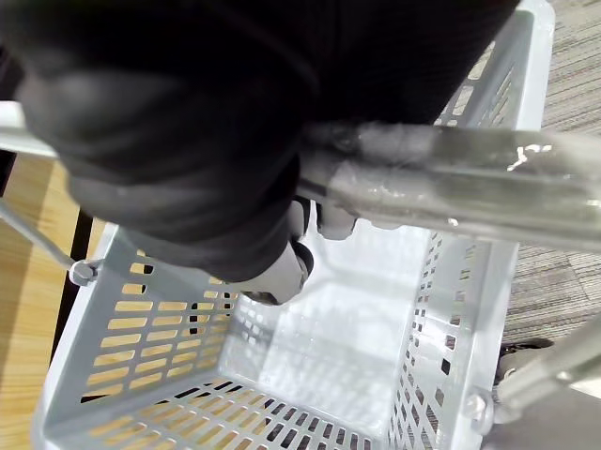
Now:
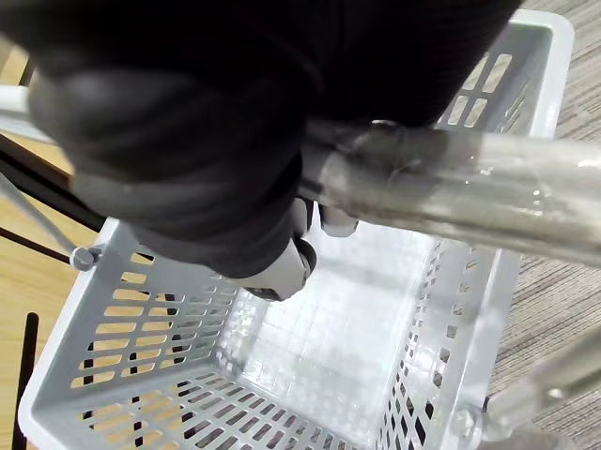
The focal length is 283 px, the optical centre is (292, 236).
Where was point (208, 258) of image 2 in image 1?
on the gripper
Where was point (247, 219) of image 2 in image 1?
on the gripper
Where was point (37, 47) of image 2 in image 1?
on the gripper
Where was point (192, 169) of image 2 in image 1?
on the gripper
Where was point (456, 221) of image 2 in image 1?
on the gripper
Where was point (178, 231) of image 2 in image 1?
on the gripper
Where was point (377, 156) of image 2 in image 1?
on the gripper
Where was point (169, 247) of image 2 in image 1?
on the gripper
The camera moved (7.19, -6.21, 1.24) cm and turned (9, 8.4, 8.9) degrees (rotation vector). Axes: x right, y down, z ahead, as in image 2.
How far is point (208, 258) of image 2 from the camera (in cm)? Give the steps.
Same point in image 1: it moves with the camera, so can't triangulate
Depth ≈ 7.2 cm
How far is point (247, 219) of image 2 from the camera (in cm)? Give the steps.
Same point in image 1: it moves with the camera, so can't triangulate
Depth ≈ 6.4 cm
